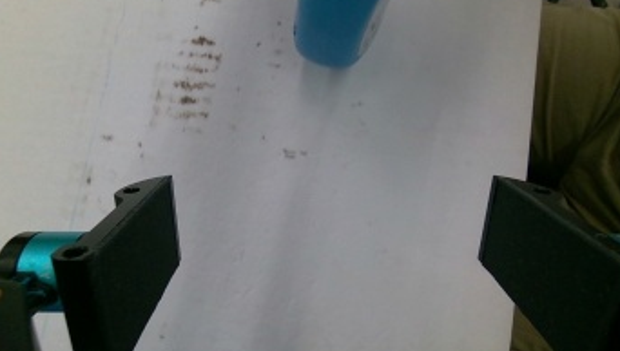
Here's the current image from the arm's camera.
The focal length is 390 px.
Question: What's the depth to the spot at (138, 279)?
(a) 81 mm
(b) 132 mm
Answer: (a) 81 mm

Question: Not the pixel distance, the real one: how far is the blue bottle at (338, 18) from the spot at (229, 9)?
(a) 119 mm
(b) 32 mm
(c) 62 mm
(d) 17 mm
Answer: (a) 119 mm

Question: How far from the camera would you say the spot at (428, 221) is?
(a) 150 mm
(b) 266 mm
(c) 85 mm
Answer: (b) 266 mm

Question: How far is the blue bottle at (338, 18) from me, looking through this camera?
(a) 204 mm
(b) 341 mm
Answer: (a) 204 mm

